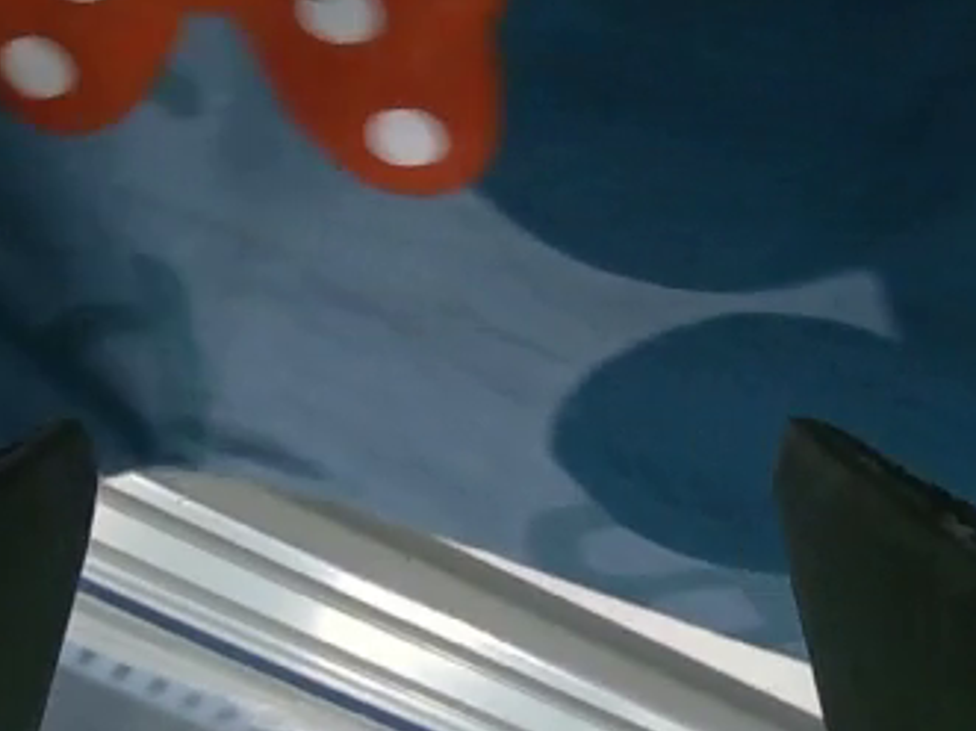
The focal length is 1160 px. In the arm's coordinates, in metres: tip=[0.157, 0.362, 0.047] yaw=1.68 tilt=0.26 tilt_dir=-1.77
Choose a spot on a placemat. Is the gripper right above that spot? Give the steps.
Placemat: at (490, 266)
Where the gripper would land: (484, 269)
Offset right in the picture ~ 0.001 m
Offset up in the picture ~ 0.001 m
Picture right, in the arm's axes = (cos(yaw), sin(yaw)) = (cos(1.68), sin(1.68)) = (-0.109, 0.994)
Picture up, in the arm's axes = (-sin(yaw), cos(yaw)) = (-0.994, -0.109)
Move = offset right * picture right + offset up * picture up = 0.001 * (-0.109, 0.994) + 0.001 * (-0.994, -0.109) = (-0.001, 0.001) m
Target = tip + move = (0.157, 0.362) + (-0.001, 0.001) = (0.156, 0.363) m
Distance to move = sqrt((-0.001)**2 + 0.001**2) = 0.001 m
Lined up (within 0.02 m)? 0.001 < 0.02, so yes
